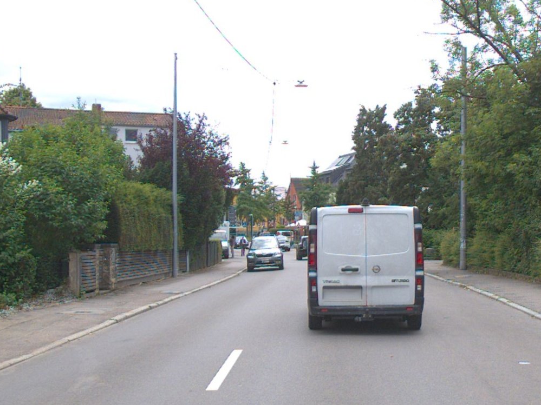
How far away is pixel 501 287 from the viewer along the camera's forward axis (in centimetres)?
2329

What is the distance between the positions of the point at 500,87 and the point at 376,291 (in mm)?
18776

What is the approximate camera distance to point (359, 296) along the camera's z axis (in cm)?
1314

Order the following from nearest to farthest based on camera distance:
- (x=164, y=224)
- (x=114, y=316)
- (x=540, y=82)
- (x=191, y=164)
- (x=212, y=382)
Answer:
(x=212, y=382) < (x=114, y=316) < (x=540, y=82) < (x=164, y=224) < (x=191, y=164)

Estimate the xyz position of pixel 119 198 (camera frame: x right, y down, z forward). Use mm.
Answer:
(-4311, -95, 25834)

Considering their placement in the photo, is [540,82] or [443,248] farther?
[443,248]

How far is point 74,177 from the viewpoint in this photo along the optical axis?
2191 cm

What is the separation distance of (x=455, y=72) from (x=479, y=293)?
44.0 feet

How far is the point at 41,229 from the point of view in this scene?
872 inches

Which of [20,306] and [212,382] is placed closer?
[212,382]

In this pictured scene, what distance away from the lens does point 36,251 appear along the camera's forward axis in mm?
21297

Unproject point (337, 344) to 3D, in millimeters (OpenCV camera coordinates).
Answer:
(956, 1946, 12434)

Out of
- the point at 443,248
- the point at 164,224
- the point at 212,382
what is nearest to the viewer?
the point at 212,382

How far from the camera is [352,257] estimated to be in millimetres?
13135

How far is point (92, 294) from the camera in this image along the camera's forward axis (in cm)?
2271

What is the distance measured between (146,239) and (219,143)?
1151 centimetres

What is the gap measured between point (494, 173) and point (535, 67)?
466cm

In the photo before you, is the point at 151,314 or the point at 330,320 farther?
the point at 151,314

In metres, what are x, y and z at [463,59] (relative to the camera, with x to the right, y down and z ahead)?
(7.01, -4.95, 31.40)

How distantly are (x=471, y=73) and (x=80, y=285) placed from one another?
20641 millimetres

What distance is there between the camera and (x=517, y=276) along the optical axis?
27.6m

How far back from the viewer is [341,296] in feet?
43.2

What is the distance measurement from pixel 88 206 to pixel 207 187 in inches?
647
